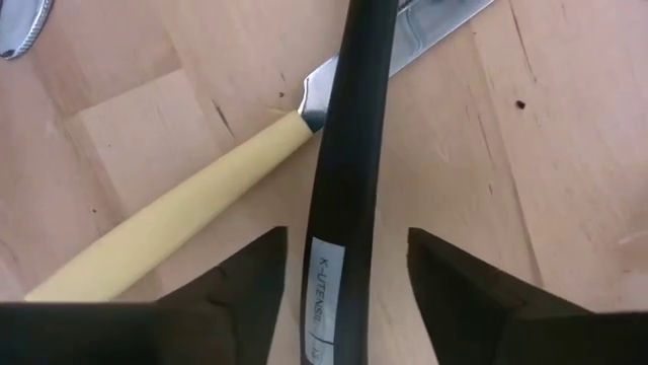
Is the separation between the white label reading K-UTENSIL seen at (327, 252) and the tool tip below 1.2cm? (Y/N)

N

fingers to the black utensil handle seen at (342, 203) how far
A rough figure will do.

About 1in

